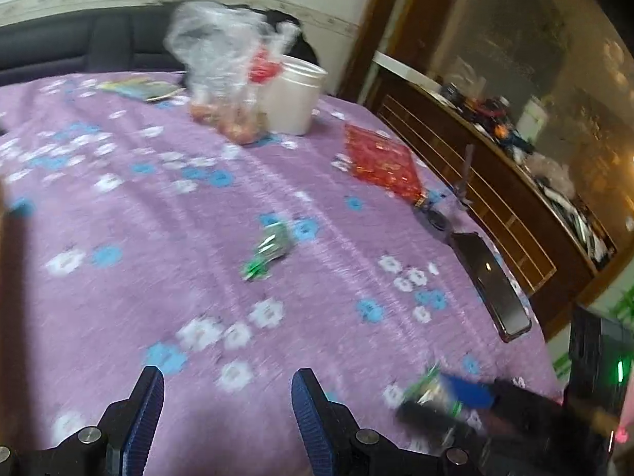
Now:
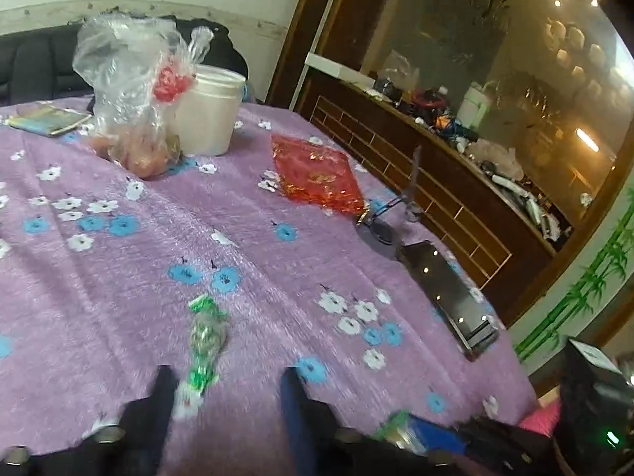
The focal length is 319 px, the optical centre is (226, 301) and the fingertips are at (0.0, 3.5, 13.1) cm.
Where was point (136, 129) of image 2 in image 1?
[232, 103]
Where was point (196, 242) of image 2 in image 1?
[283, 197]
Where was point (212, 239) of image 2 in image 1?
[297, 196]
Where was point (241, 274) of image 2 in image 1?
[319, 225]
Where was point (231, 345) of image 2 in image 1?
[306, 277]
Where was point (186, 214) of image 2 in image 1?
[275, 175]
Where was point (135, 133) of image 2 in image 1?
[230, 106]
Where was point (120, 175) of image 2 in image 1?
[217, 138]
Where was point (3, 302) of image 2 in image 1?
[113, 223]
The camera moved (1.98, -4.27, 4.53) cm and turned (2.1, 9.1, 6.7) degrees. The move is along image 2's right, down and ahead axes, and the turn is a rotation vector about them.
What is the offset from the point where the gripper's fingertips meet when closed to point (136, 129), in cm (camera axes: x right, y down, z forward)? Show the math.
Match in image 1: (232, 103)
Lens distortion: too large to triangulate
Estimated depth ≈ 27.3 cm
Right of the camera ≈ -8.9 cm
Down from the camera ≈ -16.9 cm
From the fingertips = (right, down, depth) - fingertips = (-8.9, -16.9, 27.3) - (0.0, 3.5, 13.1) = (-8.9, -20.4, 14.2) cm
Is that point where the fingertips would close? no
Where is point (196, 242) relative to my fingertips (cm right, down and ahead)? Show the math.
Match in image 1: (283, 197)
Lens distortion: too large to triangulate
Estimated depth ≈ 24.7 cm
Right of the camera = (x - centre x) × depth / focal length = (196 - 226) × 24.7 / 319 = -2.3 cm
Down from the camera = (y - centre y) × depth / focal length = (242 - 301) × 24.7 / 319 = -4.6 cm
From the fingertips = (right, down, depth) - fingertips = (-2.3, -4.6, 24.7) - (0.0, 3.5, 13.1) = (-2.3, -8.1, 11.6) cm
Is that point where the fingertips would close? no
